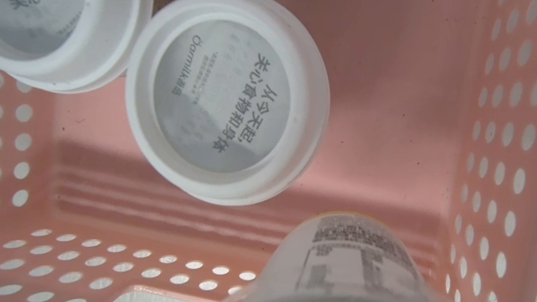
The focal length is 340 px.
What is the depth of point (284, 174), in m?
0.124
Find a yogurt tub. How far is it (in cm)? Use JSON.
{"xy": [227, 80], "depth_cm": 12.2}
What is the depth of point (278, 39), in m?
0.115
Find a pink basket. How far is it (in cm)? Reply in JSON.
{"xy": [14, 215], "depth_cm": 19.2}
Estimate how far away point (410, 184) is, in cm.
19.2
